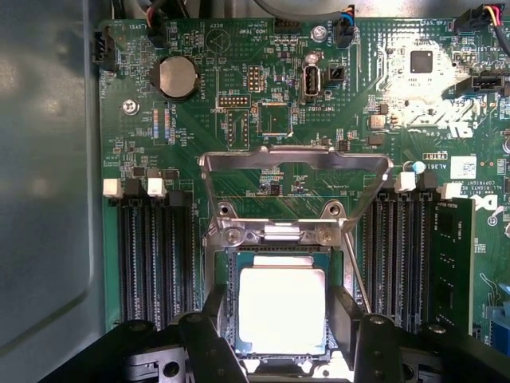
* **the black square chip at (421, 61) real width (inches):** 0.4
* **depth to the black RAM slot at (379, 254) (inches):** 6.3
